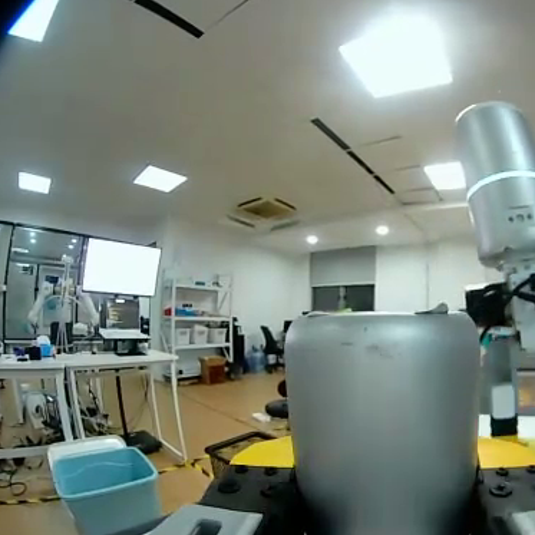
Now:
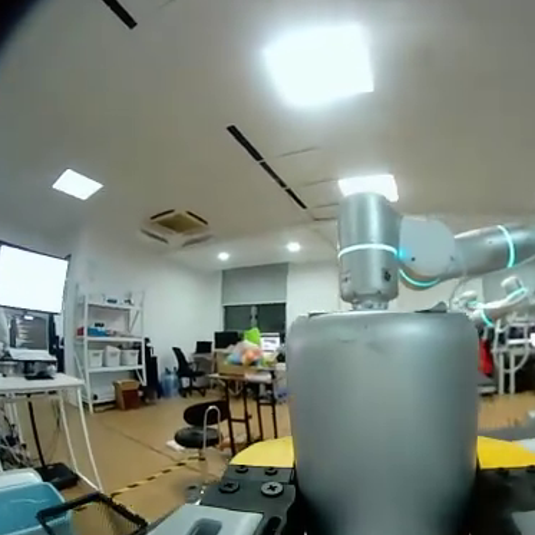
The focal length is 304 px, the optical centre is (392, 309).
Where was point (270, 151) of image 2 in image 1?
[355, 140]
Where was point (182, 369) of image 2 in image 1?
[269, 346]
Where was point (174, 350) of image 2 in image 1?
[261, 329]
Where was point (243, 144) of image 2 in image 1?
[328, 134]
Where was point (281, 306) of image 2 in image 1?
[370, 287]
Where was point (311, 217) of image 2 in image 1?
[400, 201]
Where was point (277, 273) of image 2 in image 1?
[366, 255]
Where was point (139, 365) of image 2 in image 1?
[226, 342]
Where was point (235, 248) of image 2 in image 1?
[324, 232]
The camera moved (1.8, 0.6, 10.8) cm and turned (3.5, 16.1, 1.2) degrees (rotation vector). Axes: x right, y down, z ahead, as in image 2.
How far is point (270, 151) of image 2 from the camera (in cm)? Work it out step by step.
In image 1: (355, 140)
Lens distortion: too large to triangulate
Estimated depth ≈ 226.0 cm
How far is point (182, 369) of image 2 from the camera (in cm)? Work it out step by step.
In image 1: (269, 346)
Lens distortion: too large to triangulate
Estimated depth ≈ 419.6 cm
